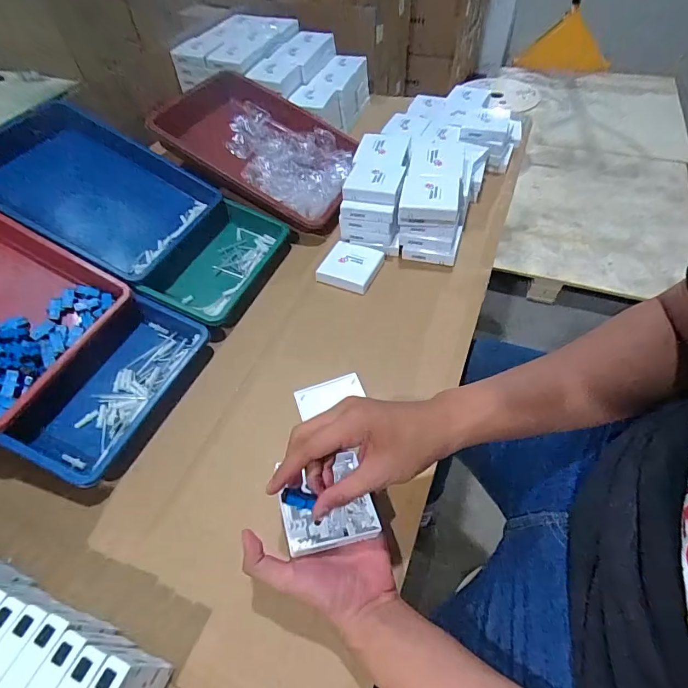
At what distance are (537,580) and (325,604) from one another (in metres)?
0.184

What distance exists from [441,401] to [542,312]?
1323mm

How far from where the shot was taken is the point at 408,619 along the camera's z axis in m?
0.339

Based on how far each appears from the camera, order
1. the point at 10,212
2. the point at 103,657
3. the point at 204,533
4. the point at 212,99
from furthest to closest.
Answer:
the point at 212,99
the point at 10,212
the point at 204,533
the point at 103,657

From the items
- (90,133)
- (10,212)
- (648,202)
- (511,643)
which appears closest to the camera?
(511,643)

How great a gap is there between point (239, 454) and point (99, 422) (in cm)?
17.9

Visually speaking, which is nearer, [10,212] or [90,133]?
[10,212]

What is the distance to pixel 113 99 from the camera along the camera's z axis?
0.767 meters

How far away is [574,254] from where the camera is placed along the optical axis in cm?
159.8

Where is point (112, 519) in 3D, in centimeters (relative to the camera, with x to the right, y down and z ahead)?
(-25.2, 19.0, 44.0)

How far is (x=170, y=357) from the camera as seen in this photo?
0.563 meters

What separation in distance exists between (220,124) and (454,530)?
1094 mm

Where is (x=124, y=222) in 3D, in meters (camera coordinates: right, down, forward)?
(-0.347, -0.192, 0.641)

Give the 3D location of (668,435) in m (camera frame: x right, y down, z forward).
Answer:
(0.253, 0.071, 0.317)

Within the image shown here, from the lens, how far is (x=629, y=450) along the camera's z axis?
349 mm

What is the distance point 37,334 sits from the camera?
51.8cm

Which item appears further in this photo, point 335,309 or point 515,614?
point 335,309

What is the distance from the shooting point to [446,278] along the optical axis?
25.50 inches

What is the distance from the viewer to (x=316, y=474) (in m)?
0.370

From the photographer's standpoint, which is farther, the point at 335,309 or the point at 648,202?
the point at 648,202

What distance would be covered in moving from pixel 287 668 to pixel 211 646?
2.88 inches

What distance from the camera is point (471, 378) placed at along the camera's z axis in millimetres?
537

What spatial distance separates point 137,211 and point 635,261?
68.39 inches
